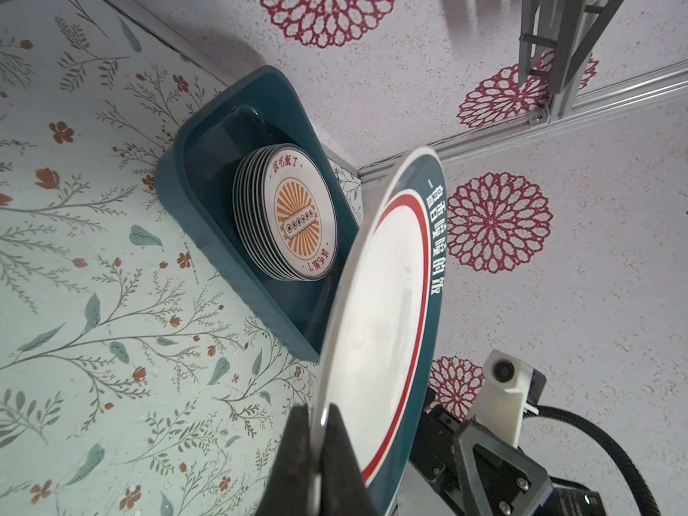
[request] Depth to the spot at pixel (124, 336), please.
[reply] Around 239mm
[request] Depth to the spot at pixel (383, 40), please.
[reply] Around 415mm
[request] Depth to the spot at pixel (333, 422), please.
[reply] Around 81mm
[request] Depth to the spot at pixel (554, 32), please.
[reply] Around 287mm
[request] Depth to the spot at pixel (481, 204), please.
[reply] Around 693mm
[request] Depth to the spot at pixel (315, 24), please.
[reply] Around 377mm
